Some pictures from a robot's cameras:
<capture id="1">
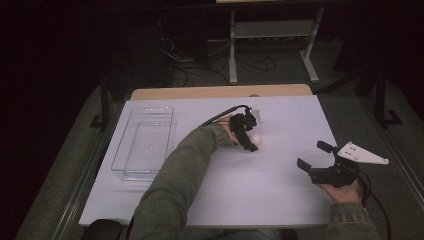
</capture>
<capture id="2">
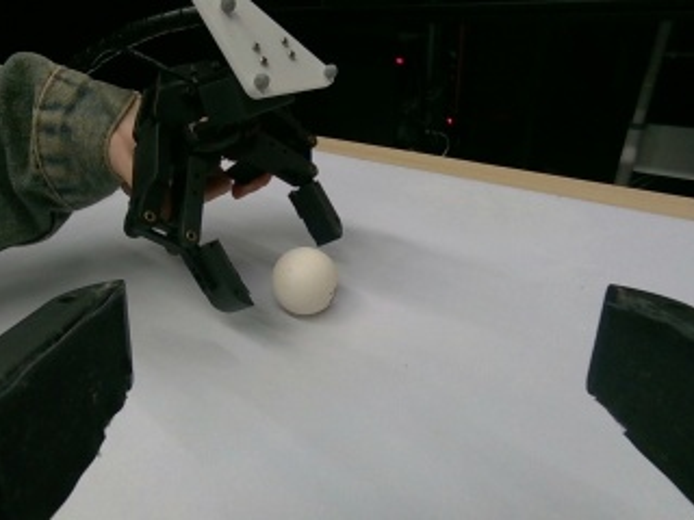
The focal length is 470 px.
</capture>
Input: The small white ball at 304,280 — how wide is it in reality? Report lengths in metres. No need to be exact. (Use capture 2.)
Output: 0.04 m
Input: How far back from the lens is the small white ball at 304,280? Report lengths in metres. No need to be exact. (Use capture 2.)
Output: 0.27 m
